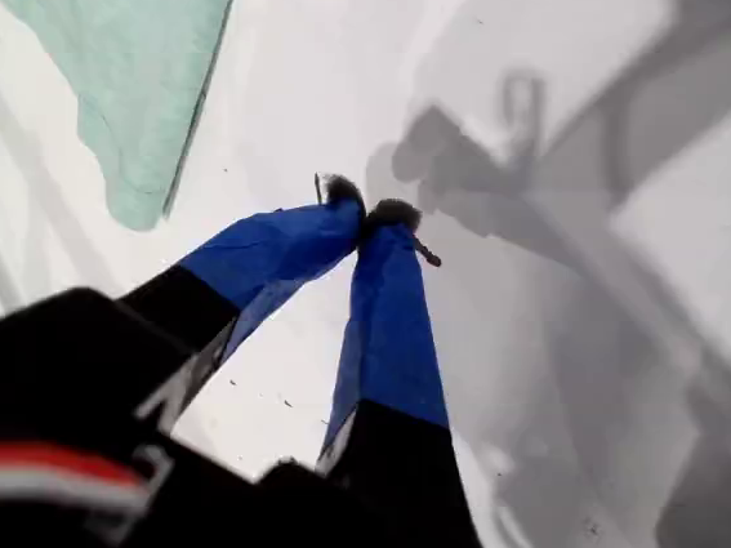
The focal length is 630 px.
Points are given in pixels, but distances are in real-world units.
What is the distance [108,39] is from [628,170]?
229 mm

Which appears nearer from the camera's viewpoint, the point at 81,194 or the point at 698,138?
the point at 698,138

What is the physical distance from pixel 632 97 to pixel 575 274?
42 millimetres

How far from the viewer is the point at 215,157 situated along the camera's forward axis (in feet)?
0.822

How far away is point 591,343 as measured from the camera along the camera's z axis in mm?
155

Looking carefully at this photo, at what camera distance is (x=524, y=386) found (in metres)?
0.172

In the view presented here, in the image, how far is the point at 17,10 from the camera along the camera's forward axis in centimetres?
36.2

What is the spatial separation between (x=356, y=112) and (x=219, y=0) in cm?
6.9

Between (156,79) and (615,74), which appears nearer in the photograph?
(615,74)

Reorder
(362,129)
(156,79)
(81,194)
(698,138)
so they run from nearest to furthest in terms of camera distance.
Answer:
1. (698,138)
2. (362,129)
3. (156,79)
4. (81,194)

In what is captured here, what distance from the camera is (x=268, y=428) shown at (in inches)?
10.56

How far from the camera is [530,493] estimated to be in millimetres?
179

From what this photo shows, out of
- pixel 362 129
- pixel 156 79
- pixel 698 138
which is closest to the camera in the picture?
pixel 698 138

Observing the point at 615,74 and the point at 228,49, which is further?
the point at 228,49

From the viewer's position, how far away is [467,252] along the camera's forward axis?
6.88 inches

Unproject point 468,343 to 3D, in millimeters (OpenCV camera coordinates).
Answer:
(30, 20, 182)

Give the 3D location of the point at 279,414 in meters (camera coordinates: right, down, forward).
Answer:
(-0.036, 0.058, 0.260)

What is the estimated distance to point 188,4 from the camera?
222mm

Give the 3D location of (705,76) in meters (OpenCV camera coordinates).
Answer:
(0.066, -0.039, 0.125)

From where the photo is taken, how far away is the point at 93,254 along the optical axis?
363mm

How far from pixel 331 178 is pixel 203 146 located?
0.076m

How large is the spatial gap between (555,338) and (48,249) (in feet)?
1.181
